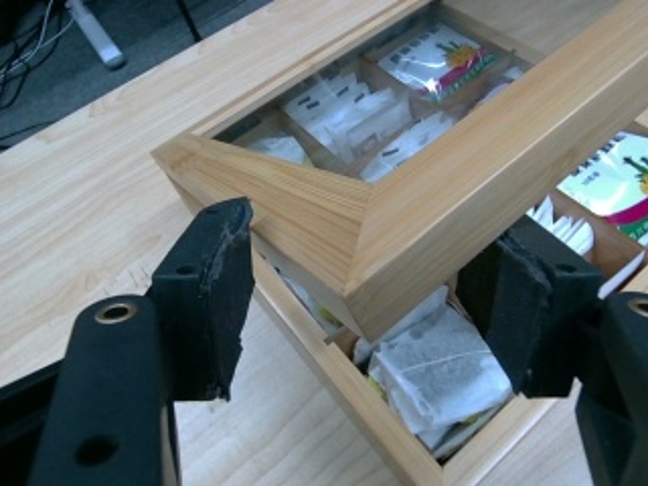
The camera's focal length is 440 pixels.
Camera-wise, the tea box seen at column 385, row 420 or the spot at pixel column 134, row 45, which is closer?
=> the tea box seen at column 385, row 420
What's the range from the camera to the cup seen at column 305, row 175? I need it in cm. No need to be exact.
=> not in the image
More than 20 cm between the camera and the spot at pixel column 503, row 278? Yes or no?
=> no
